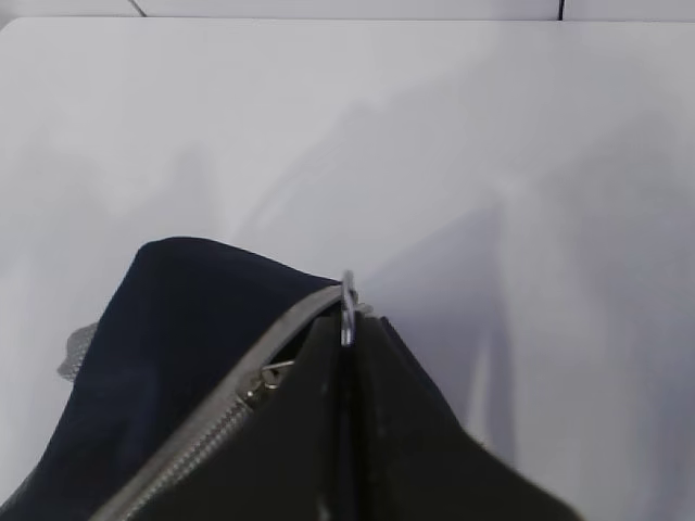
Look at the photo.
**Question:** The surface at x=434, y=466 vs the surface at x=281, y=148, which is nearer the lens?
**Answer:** The surface at x=434, y=466 is closer to the camera.

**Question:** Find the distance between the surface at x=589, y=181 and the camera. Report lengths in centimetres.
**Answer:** Somewhere near 36.0 cm.

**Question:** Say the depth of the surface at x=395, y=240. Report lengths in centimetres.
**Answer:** Roughly 38.5 cm.

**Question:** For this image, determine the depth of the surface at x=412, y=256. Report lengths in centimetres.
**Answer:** It's roughly 37.6 cm from the lens.

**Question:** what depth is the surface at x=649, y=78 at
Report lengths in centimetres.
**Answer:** Depth: 37.5 cm.

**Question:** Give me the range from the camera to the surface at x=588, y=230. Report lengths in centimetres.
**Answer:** About 34.7 cm.

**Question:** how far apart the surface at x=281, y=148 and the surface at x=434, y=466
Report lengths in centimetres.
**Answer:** Straight line: 40.3 cm.

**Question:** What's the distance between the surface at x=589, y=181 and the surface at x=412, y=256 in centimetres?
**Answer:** The distance is about 12.8 cm.

